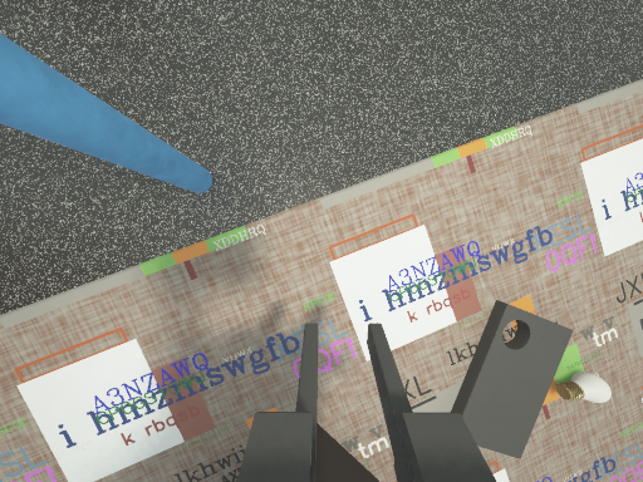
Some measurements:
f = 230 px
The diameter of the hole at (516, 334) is 2.8 centimetres.
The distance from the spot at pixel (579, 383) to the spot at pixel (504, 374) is 7.8 centimetres.
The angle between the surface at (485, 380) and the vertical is 89 deg.
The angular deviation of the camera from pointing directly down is 7 deg.
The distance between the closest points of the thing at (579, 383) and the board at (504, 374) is 1.2 centimetres.
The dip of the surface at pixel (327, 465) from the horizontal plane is 90 deg.
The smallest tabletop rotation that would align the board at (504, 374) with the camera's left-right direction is 68 deg.
